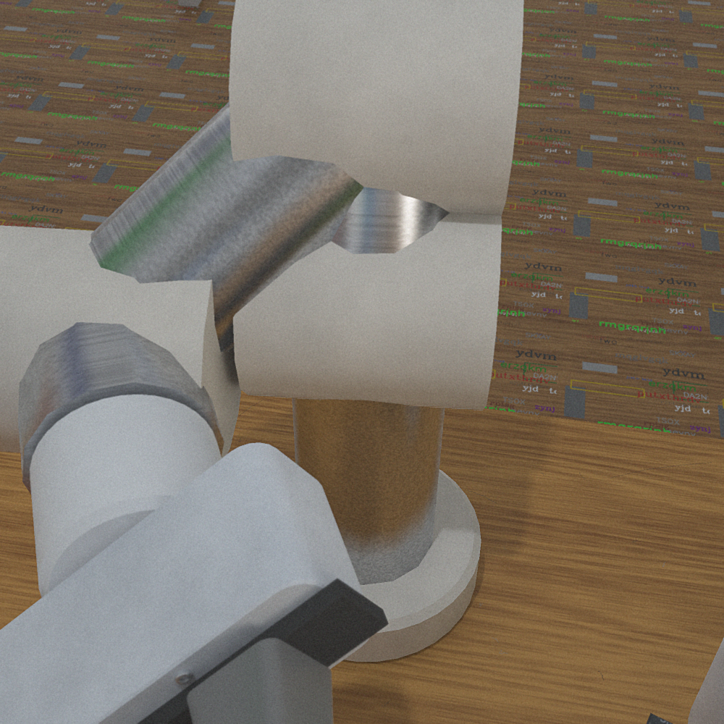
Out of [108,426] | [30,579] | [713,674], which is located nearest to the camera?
[108,426]

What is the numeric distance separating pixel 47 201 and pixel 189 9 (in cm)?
81.5

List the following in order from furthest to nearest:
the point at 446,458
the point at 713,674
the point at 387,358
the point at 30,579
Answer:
the point at 446,458, the point at 30,579, the point at 713,674, the point at 387,358

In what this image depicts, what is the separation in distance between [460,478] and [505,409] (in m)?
0.925

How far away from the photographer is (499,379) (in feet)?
5.181

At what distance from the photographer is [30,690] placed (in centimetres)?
30.0

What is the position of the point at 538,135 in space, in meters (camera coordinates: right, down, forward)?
(0.355, -0.456, 2.086)

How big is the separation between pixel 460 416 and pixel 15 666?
1.276 feet

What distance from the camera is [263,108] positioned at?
364mm

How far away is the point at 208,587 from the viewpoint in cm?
28.2

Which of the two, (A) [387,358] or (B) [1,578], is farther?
(B) [1,578]

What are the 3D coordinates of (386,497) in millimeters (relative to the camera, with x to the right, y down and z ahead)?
(12, 62, 478)

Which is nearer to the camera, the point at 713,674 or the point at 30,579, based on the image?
the point at 713,674

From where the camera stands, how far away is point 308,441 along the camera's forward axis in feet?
1.539

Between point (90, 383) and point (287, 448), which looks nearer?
point (90, 383)

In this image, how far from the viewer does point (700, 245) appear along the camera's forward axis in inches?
71.95

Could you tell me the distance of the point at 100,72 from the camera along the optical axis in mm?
2257

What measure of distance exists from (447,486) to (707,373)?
44.50 inches

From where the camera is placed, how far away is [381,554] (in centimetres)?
50.8

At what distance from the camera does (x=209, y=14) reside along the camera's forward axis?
246.8cm

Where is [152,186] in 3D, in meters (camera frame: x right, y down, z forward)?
(-0.080, -0.067, 0.393)

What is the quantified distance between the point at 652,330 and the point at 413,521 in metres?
1.249

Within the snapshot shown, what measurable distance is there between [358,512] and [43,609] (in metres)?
0.192
